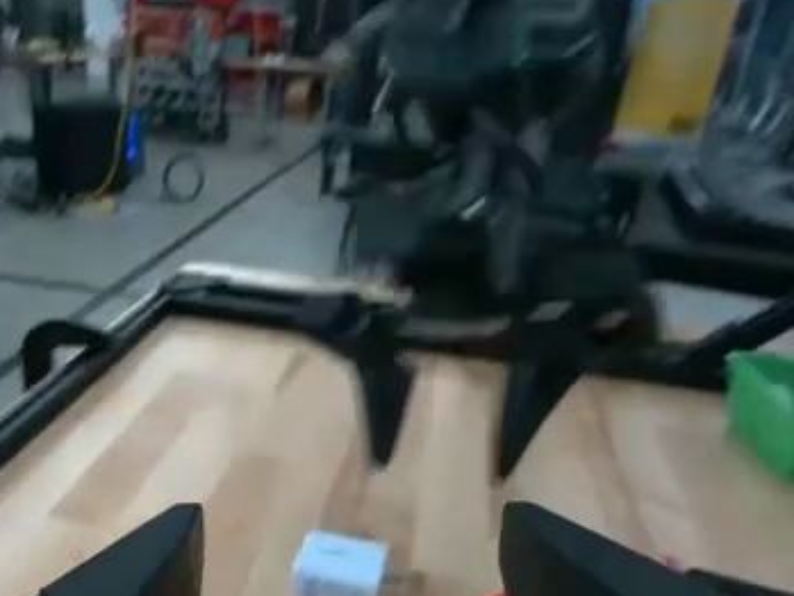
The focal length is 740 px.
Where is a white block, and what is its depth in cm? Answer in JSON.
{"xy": [337, 560], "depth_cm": 37.5}
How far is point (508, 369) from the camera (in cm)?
34.6
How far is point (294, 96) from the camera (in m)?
5.525
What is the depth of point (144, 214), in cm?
411.3
